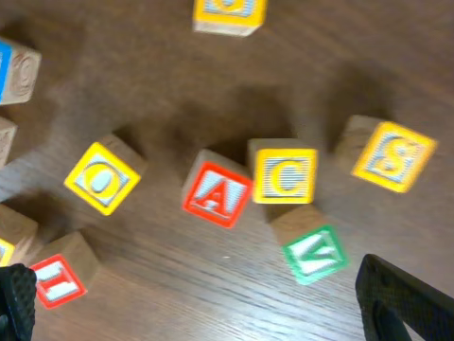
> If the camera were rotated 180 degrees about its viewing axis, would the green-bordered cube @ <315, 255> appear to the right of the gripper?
No
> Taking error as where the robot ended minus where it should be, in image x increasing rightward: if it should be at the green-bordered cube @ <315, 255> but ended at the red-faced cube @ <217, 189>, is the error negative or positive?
Negative
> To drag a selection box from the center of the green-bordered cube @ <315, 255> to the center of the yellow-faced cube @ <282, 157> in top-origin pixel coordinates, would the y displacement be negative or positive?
Negative
